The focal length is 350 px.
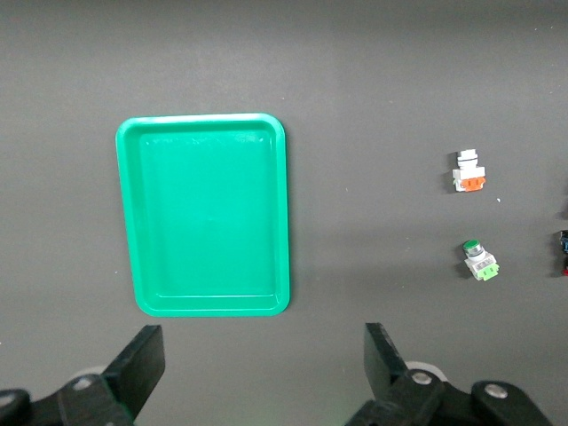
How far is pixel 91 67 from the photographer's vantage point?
1.765ft

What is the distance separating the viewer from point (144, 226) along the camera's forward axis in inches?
22.78

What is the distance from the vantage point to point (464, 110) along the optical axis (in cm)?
53.1

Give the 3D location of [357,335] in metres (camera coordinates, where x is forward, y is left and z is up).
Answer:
(0.613, -0.126, -0.211)

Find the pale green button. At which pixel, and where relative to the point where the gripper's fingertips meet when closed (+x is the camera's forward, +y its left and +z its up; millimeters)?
(480, 261), offset (386, -322, -9)

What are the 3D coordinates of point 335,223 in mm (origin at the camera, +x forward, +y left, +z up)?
(574, -80, -11)

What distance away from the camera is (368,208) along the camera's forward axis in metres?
0.567

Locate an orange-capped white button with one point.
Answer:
(469,172)

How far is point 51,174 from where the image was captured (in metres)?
0.575

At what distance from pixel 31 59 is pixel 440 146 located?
662 millimetres

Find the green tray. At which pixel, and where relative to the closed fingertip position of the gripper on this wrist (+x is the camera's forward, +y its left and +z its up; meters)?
[281,213], offset (0.378, -0.003, 0.068)

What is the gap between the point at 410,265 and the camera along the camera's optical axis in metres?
0.584

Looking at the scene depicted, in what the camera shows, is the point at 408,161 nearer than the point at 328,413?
Yes

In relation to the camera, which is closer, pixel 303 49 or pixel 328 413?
pixel 303 49

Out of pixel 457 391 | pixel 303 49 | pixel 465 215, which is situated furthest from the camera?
pixel 465 215

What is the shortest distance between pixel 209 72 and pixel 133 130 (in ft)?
0.486

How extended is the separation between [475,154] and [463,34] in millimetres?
180

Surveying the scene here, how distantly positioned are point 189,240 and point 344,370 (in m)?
0.366

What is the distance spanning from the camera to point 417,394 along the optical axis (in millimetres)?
98

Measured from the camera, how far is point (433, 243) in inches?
22.64
